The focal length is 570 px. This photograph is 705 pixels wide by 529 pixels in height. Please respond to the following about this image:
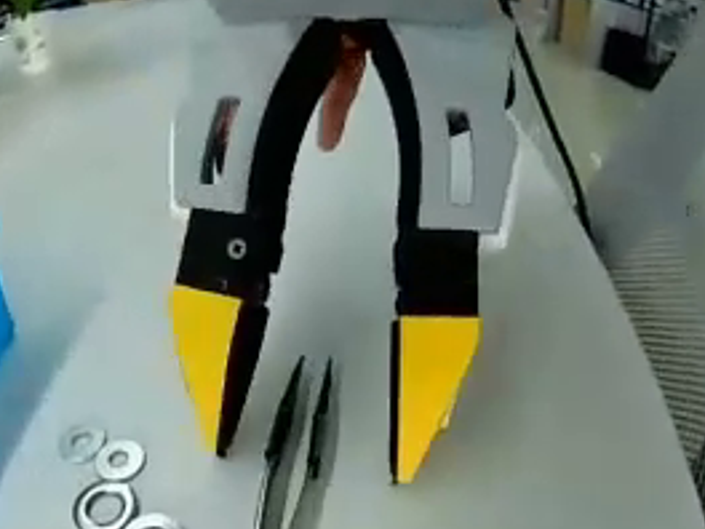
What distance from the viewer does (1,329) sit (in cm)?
18.6

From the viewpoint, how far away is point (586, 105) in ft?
12.162

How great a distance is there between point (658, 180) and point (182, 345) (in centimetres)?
25.8

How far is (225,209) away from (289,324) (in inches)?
2.83

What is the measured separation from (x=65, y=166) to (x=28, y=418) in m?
0.232

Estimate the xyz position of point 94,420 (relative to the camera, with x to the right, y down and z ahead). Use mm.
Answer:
(-83, 48, 164)

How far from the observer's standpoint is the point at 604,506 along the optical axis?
14.9 centimetres

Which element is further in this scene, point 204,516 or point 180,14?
point 180,14

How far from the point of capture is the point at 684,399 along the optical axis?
0.678 feet

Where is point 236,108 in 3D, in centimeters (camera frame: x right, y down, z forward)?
(-3.0, -4.4, 15.1)

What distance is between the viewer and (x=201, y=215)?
0.150 meters

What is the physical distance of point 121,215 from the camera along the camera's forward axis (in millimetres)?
282

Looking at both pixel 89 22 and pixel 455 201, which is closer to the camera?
pixel 455 201

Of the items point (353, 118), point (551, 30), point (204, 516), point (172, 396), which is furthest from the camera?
point (551, 30)

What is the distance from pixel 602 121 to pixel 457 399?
148.34 inches

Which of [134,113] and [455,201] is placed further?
[134,113]

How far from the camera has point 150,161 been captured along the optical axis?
13.50 inches

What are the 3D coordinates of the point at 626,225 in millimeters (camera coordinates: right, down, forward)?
(150, -28, 286)

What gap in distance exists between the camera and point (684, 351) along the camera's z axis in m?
0.220

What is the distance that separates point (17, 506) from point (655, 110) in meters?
0.352

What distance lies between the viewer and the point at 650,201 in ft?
0.904

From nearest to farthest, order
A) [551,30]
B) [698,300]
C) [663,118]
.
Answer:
[698,300]
[663,118]
[551,30]
